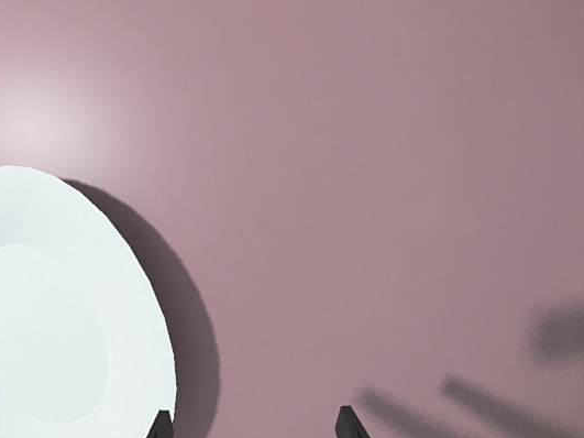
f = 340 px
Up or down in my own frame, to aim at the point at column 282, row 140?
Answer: up
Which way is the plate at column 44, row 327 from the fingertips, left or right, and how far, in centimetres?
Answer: left 13.0 cm
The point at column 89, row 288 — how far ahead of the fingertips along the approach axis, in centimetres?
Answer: 9.0 cm
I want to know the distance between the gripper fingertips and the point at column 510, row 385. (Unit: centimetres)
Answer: 19.4 cm
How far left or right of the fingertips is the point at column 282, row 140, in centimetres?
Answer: right 1.8 cm
